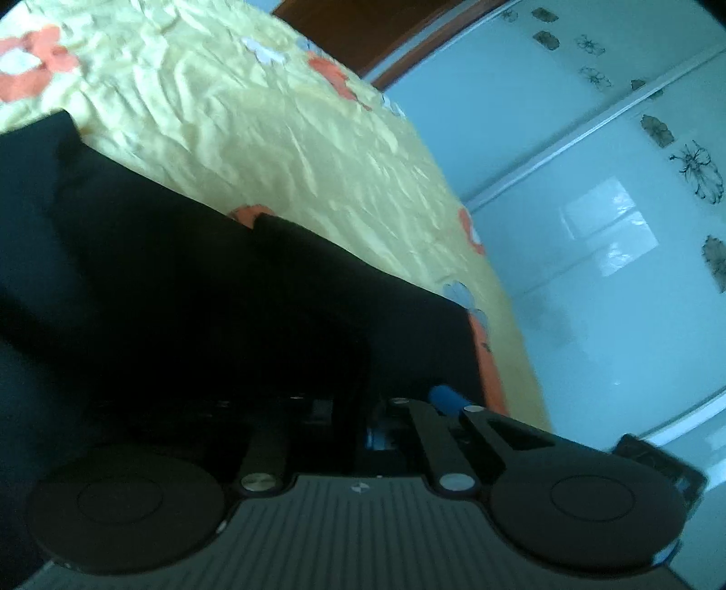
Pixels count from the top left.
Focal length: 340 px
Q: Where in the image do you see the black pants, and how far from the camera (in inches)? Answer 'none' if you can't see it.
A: x=190, y=289, 4.8 inches
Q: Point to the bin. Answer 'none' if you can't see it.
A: none
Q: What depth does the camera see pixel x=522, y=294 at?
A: 30.3 inches
